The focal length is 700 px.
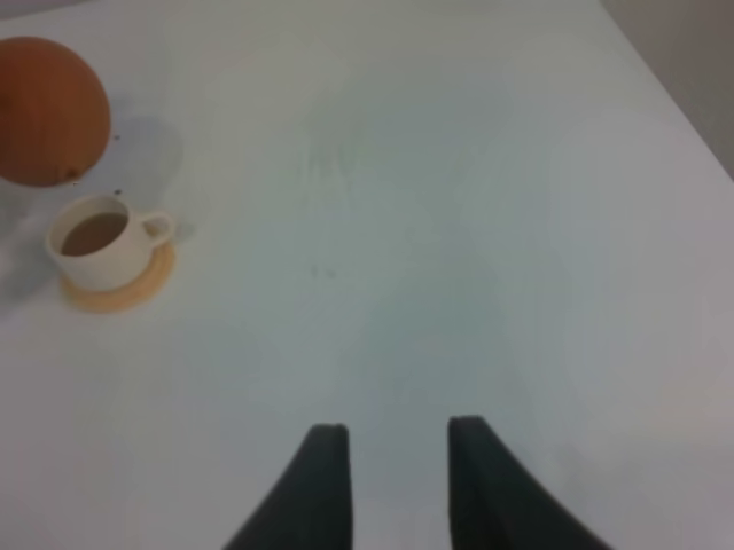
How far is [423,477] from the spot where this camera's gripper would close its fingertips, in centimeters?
27.5

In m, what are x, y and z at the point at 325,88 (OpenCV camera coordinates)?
(-0.038, -0.162, 0.605)

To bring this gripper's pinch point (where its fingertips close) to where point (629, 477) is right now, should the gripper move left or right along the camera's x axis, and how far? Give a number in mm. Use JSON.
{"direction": "right", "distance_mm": 39}

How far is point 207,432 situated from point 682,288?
0.310m

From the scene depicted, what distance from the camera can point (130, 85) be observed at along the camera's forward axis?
0.624 metres

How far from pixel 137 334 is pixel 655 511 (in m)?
0.399

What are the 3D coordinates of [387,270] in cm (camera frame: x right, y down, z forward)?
(1.2, -0.3, 47.4)

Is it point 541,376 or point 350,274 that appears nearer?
point 541,376

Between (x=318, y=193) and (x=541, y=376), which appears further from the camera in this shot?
(x=318, y=193)

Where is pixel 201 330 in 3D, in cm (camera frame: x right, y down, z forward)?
(-10.9, 3.5, 45.3)

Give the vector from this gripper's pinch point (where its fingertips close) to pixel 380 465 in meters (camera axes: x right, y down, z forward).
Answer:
(0.003, 0.075, 0.267)

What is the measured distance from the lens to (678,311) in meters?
0.441

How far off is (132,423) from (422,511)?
0.177 m

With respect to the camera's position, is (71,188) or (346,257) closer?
(346,257)

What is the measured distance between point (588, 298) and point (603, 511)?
0.139 metres

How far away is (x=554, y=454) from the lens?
1.265 ft

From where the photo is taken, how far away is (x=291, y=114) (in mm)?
586

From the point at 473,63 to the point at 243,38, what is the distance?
21.7 centimetres

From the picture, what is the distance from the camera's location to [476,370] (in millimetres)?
422

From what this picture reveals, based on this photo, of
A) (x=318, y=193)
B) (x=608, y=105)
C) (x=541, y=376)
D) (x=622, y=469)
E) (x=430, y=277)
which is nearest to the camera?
(x=622, y=469)

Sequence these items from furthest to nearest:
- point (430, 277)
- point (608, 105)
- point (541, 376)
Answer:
point (608, 105) → point (430, 277) → point (541, 376)

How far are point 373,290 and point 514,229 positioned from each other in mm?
111

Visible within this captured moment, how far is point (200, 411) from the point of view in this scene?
416 mm

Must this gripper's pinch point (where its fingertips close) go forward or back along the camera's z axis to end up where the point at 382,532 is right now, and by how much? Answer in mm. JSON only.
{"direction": "forward", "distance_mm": 244}

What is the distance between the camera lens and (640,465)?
108mm

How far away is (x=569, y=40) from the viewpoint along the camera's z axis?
0.629 m

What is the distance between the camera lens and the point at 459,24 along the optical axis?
2.146 feet
